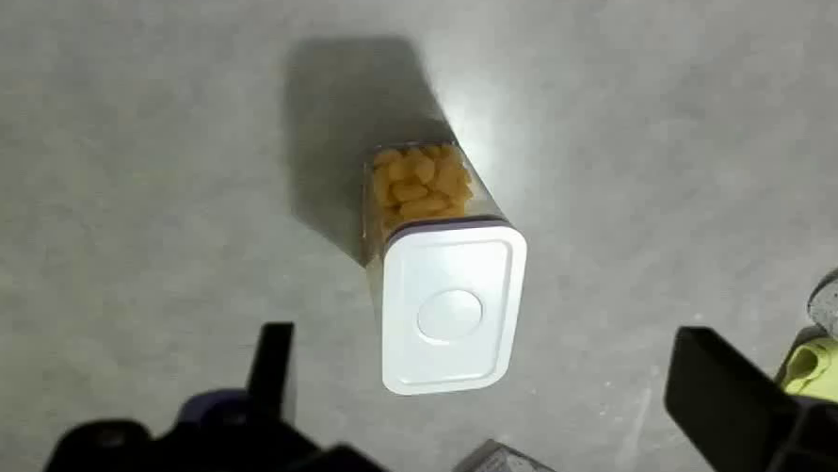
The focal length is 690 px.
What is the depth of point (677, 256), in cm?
73.8
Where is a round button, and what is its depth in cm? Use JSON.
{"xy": [448, 316], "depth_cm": 52.8}
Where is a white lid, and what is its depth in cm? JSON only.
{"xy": [453, 261], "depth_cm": 49.9}
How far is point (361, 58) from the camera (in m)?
0.58
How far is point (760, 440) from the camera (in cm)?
12.6
